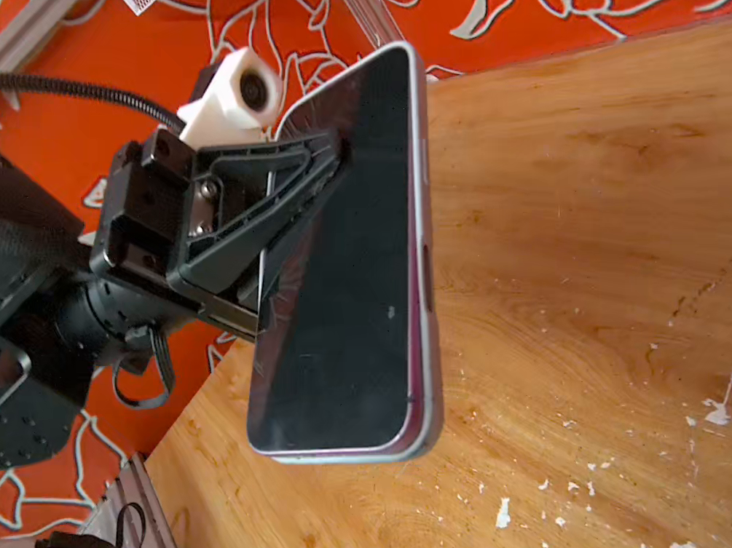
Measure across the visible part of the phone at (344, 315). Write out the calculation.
Real size ≈ 15.0 cm
Opposite edges: (344, 71), (344, 462)
Size in pixels = 462 − 71 = 391 px
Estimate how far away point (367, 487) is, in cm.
42.3
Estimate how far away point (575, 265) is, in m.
0.414
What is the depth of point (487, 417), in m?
0.387
